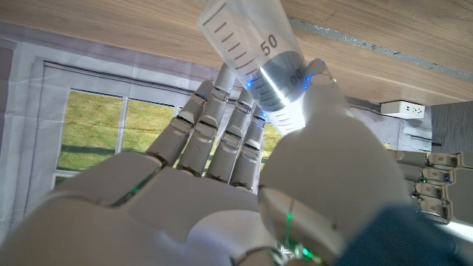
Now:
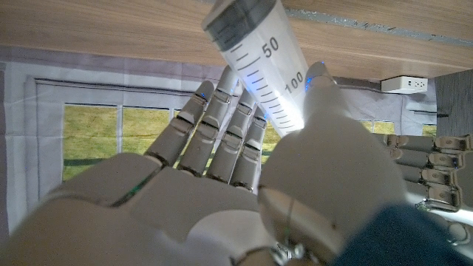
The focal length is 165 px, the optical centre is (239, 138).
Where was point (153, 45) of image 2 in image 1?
[167, 42]
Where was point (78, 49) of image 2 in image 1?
[92, 38]
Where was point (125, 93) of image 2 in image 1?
[132, 85]
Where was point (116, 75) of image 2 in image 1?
[125, 67]
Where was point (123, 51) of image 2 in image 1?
[136, 44]
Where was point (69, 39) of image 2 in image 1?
[85, 26]
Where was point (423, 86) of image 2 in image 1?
[420, 113]
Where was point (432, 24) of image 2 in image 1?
[434, 54]
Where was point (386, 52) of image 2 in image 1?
[389, 76]
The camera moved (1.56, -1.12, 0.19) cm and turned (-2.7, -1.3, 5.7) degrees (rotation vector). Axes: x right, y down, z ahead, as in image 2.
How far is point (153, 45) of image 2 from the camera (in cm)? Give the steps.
Match in image 1: (167, 42)
Lens distortion: small, but non-square pixels can throw off triangulation
Estimated depth: about 37.8 cm
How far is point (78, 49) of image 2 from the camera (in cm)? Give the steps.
Match in image 1: (92, 38)
Lens distortion: small, but non-square pixels can throw off triangulation
Estimated depth: about 39.6 cm
